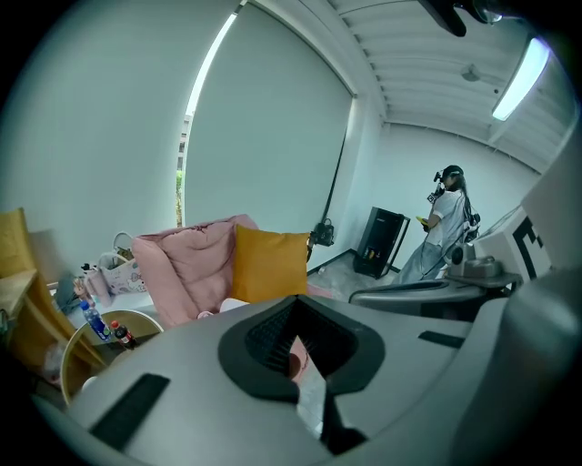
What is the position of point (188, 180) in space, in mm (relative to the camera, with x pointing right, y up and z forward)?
(-576, 282, 629)

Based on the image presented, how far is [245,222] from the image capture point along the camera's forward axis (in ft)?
2.525

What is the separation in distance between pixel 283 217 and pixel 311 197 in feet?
1.441

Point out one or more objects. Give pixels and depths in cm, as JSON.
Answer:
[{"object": "seat", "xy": [187, 260], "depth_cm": 47.2}]

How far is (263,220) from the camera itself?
1.137 meters

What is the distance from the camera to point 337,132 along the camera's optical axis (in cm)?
139.8

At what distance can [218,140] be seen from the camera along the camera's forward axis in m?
0.656

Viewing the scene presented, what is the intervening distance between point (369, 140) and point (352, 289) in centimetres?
208.9

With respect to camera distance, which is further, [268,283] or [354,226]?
[354,226]

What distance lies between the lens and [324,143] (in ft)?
4.315

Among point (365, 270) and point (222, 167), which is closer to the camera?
point (222, 167)

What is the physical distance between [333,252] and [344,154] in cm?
141.1

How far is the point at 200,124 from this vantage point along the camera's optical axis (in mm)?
548

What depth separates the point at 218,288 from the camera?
58.7 cm

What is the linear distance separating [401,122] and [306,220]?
2.441 m

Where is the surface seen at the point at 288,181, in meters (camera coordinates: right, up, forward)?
(-0.037, 0.445, 1.180)

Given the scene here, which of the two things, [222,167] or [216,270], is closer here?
[216,270]

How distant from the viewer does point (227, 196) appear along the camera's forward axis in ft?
2.734
